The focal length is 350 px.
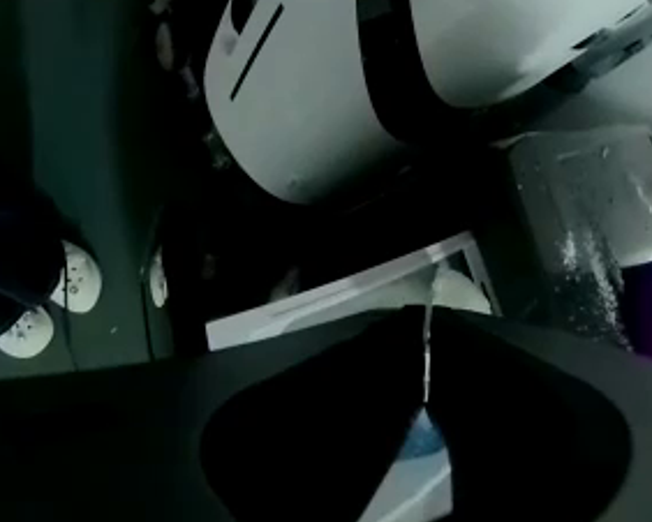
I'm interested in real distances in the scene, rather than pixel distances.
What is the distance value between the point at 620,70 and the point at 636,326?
1.401 metres

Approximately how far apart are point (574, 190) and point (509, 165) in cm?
6.8

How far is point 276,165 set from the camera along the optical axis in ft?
2.058

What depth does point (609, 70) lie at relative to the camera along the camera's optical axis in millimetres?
777

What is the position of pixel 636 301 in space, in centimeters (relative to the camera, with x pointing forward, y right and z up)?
(18.7, 20.4, -4.5)

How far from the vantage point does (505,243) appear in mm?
154

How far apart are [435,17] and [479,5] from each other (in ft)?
0.164

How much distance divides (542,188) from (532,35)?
0.255 metres

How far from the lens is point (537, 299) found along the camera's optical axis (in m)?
0.145

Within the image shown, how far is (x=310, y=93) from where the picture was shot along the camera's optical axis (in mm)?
456

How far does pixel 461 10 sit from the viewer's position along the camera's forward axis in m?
0.270

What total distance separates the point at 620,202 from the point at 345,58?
0.346 m

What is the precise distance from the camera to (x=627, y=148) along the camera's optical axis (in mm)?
272

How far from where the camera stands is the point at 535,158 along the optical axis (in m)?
0.156

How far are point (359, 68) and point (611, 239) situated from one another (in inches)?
13.20

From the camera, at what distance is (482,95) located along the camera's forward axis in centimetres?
39.2

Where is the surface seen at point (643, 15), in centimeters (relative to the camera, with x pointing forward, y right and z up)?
(48.0, 78.5, 57.5)

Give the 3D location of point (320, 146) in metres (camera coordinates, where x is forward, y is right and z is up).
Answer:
(0.534, -0.014, 0.174)
